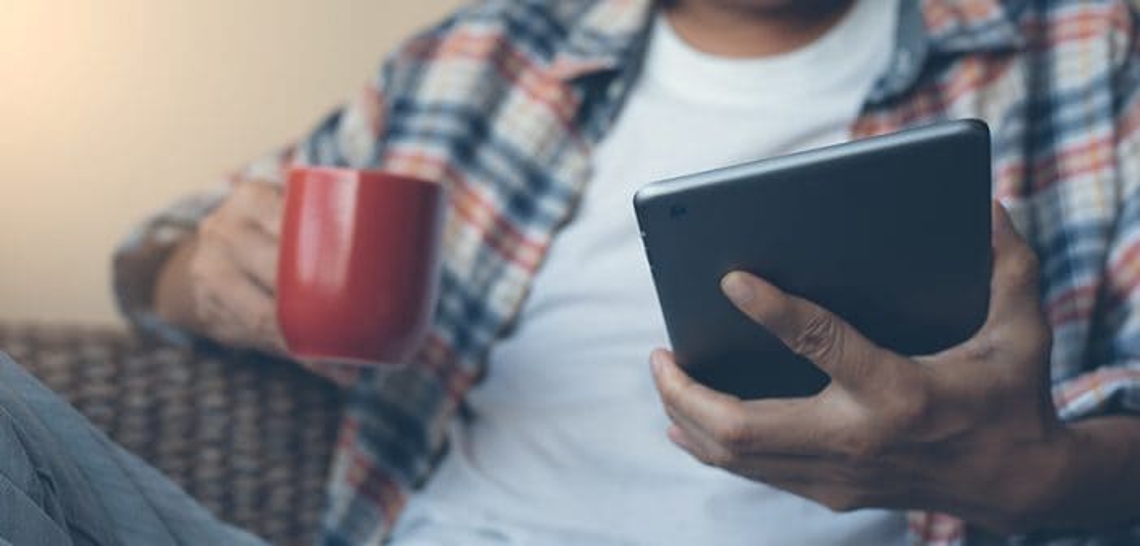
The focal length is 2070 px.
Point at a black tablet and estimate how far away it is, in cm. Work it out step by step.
Position in the image: (825, 251)
Endpoints: (660, 290), (988, 208)
Span in the image = √((988 − 660)² + (290 − 208)²) = 338 px
Actual span ≈ 13.9 cm
Distance = focal length × actual span ÷ span in the image = 2070 × 13.9 ÷ 338 = 85.1 cm
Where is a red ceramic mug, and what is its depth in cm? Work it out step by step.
Position in the image: (358, 264)
Endpoints: (346, 361), (369, 171)
Span in the image = √((369 − 346)² + (361 − 171)²) = 191 px
Actual span ≈ 8.7 cm
Distance = focal length × actual span ÷ span in the image = 2070 × 8.7 ÷ 191 = 94.3 cm
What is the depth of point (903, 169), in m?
0.829
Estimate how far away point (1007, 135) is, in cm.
108.1
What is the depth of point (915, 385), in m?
0.880
